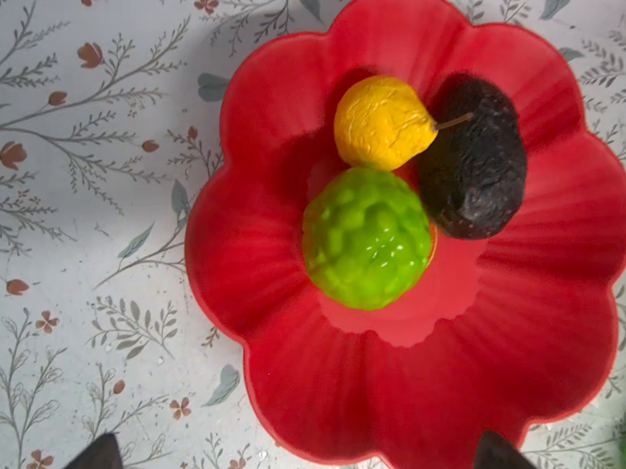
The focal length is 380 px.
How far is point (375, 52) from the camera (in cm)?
22.8
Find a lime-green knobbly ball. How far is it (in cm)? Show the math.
Pixel: (368, 242)
Opposite edges: (319, 287), (413, 192)
Size in the image = sqrt((413 - 319)^2 + (287 - 192)^2) = 134 px
Physical size ≈ 6.5 cm
Depth = focal length * physical size / size in the image = 380 * 6.5 / 134 = 18.4 cm
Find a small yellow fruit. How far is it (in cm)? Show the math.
Pixel: (382, 126)
Opposite edges: (353, 85), (403, 163)
Size in the image = sqrt((403 - 353)^2 + (163 - 85)^2) = 93 px
Physical size ≈ 5.0 cm
Depth = focal length * physical size / size in the image = 380 * 5.0 / 93 = 20.4 cm
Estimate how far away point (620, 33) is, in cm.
28.7
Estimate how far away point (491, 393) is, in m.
0.222
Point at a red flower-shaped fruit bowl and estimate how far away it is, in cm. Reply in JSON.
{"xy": [490, 351], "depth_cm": 24.0}
